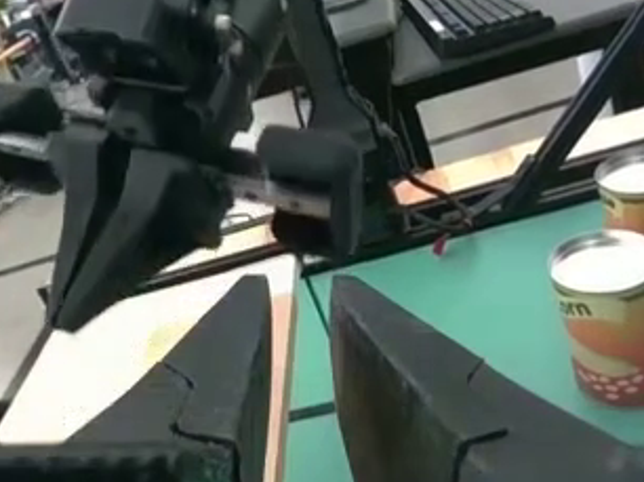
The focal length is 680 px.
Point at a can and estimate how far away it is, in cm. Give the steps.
Position in the image: (607, 276)
Endpoints: (601, 233), (631, 405)
Apparent size = √((631 − 601)² + (405 − 233)²) = 175 px
Actual size ≈ 11.3 cm
Distance from the camera = focal length × actual size / apparent size = 680 × 11.3 / 175 = 43.9 cm
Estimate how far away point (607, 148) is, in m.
0.72
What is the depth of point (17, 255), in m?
3.54
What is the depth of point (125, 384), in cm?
42.7
